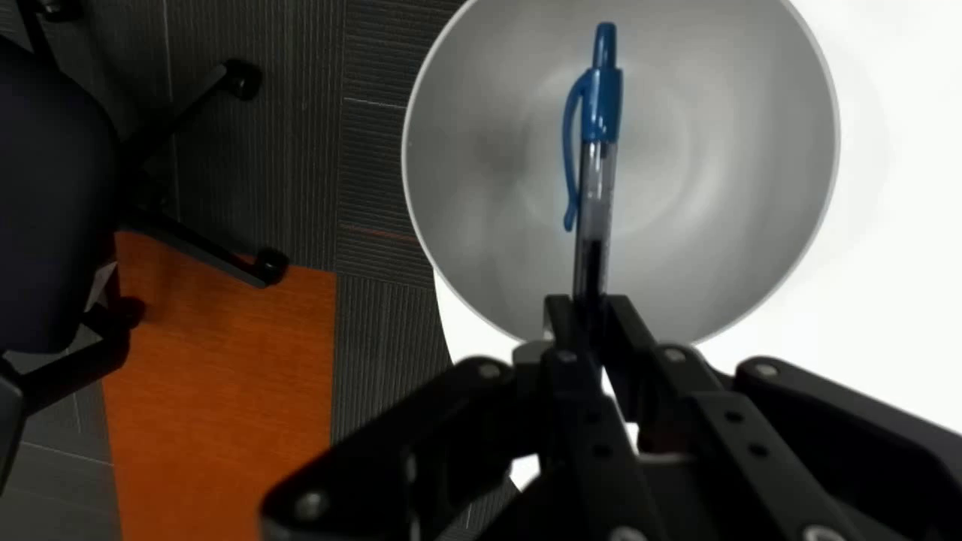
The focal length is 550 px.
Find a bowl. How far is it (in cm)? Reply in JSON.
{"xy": [721, 158], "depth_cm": 26.4}
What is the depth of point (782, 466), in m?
0.084
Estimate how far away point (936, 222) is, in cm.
27.0
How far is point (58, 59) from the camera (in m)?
1.063
